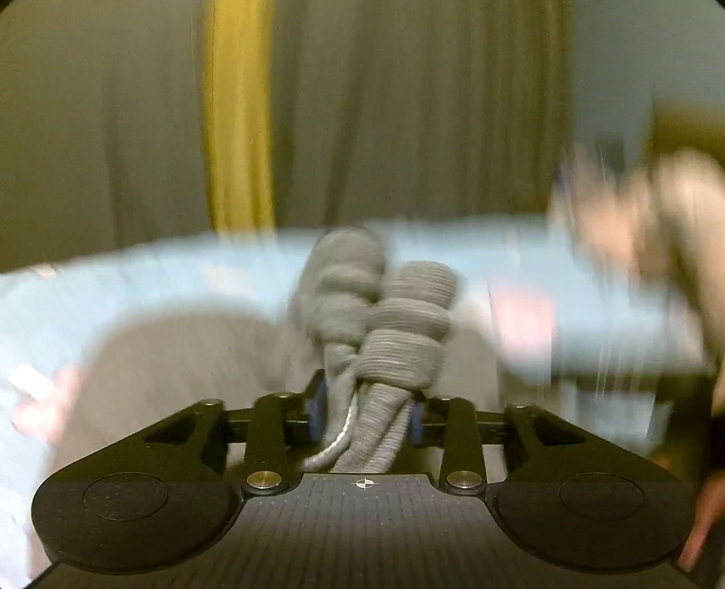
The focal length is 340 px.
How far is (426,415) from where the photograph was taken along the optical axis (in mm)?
100

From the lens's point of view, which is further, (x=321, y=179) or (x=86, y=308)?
(x=321, y=179)

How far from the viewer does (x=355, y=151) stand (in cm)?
118.3

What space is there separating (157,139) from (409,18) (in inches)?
40.53

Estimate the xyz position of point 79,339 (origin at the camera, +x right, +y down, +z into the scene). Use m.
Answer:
(-0.329, 0.046, 0.286)

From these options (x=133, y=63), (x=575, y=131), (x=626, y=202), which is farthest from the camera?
(x=575, y=131)

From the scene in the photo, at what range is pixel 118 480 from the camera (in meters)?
0.05

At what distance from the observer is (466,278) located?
48.3 cm

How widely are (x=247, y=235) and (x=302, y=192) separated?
0.26 metres

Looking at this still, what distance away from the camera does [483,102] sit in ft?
3.87

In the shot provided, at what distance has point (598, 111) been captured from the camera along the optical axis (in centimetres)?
117.3

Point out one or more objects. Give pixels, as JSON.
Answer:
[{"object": "pants", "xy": [385, 317]}]

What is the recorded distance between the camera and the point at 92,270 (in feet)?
1.47

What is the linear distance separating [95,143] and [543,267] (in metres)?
1.41

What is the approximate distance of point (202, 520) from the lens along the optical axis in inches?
1.79

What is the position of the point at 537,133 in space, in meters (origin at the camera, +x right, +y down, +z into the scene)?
(0.803, -0.768, 1.287)

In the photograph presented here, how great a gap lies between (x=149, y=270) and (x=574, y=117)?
185.9 cm

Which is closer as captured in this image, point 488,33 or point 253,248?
point 253,248
